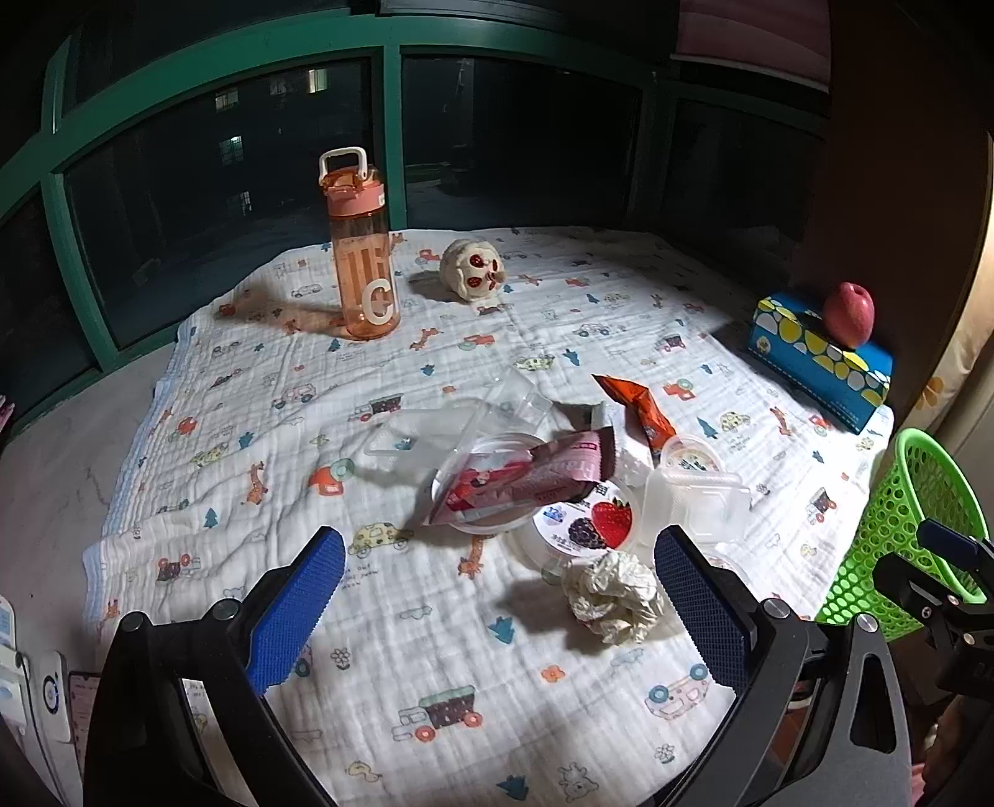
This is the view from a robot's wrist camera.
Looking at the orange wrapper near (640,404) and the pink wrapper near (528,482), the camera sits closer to the pink wrapper.
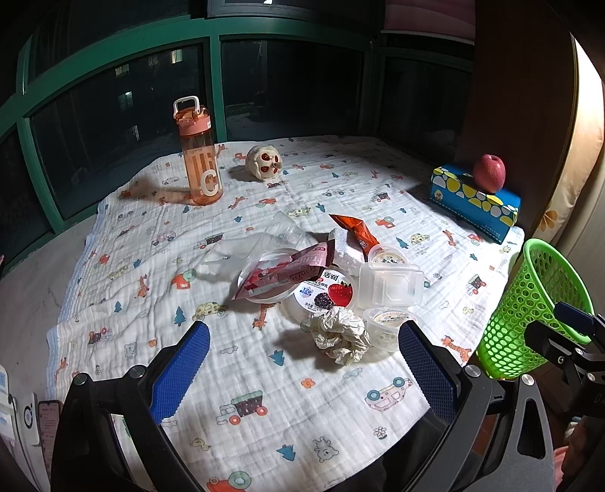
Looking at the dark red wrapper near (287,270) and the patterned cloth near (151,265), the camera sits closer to the dark red wrapper.
